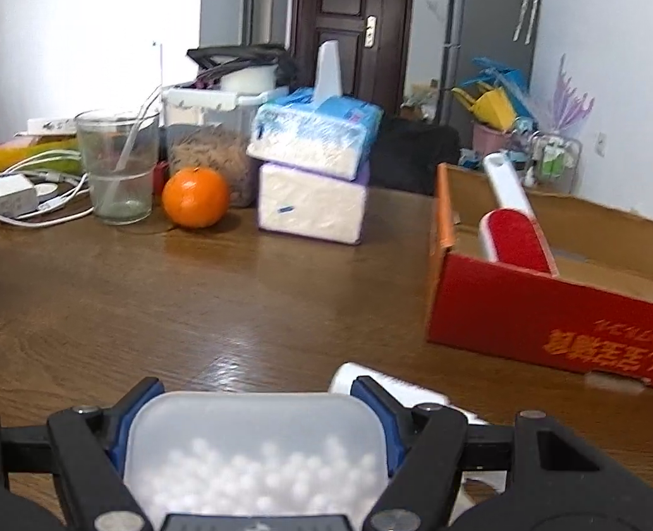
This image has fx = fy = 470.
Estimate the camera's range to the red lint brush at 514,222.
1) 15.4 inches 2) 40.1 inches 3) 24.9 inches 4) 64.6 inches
1) 15.4 inches
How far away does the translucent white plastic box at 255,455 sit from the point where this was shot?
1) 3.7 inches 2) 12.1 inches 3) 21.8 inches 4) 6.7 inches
1) 3.7 inches
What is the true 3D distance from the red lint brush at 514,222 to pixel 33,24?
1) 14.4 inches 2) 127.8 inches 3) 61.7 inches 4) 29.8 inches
2) 127.8 inches
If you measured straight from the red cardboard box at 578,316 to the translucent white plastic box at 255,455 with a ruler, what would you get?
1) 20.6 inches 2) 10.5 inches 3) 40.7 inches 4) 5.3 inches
2) 10.5 inches
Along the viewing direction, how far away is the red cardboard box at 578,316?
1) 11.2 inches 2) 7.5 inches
1) 11.2 inches
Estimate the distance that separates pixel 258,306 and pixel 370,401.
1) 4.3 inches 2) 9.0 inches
2) 9.0 inches
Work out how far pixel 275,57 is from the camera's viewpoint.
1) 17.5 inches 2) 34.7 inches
1) 17.5 inches
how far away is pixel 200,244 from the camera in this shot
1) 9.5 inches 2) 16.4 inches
2) 16.4 inches
